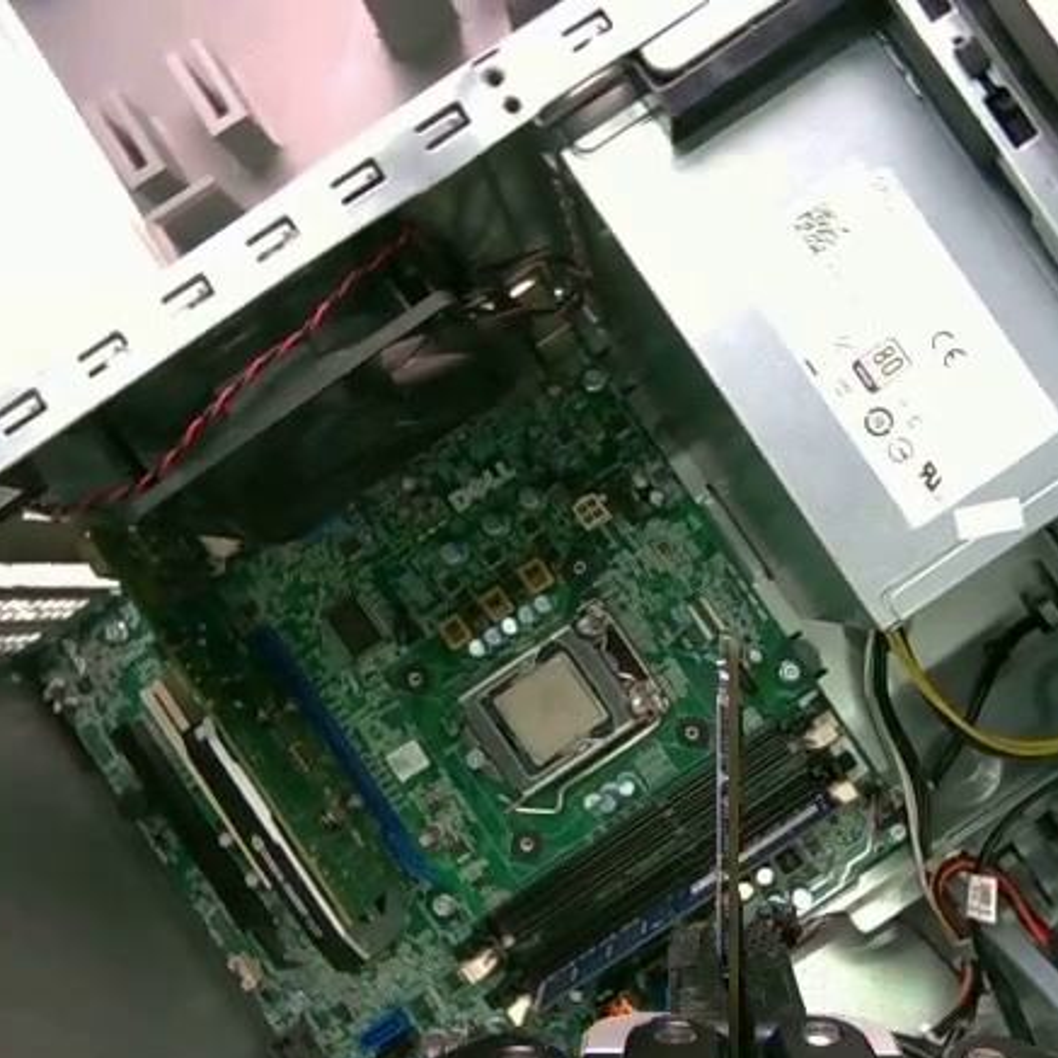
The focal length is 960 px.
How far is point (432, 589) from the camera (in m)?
0.36
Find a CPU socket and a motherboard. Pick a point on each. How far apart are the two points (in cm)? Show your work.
CPU socket: at (577, 696), depth ≈ 35.5 cm
Motherboard: at (405, 737), depth ≈ 36.1 cm
Offset in the image plane ≈ 6.7 cm
Depth offset = 36.1 − 35.5 = 0.6 cm
Straight-line distance = √(offset in the image plane² + depth offset²) = √(6.7² + 0.6²) = 6.7 cm
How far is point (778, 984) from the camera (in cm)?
13.8
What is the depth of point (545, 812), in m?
0.36
